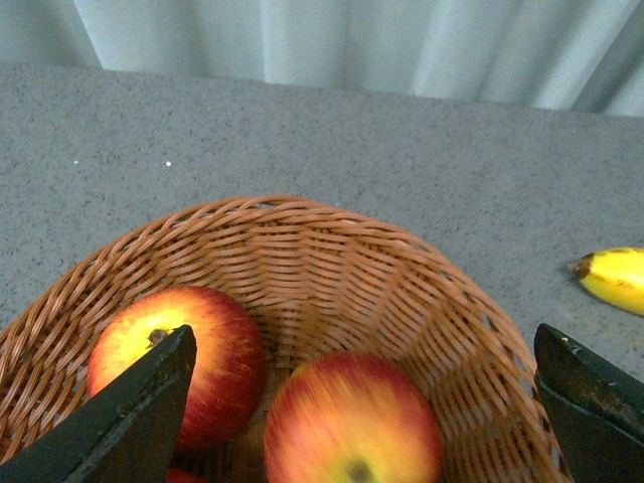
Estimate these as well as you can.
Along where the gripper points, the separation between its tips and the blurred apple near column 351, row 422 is 1.0 cm.
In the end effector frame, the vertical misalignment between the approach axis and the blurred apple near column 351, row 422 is 4.9 cm down.
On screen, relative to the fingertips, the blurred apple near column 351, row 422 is lower.
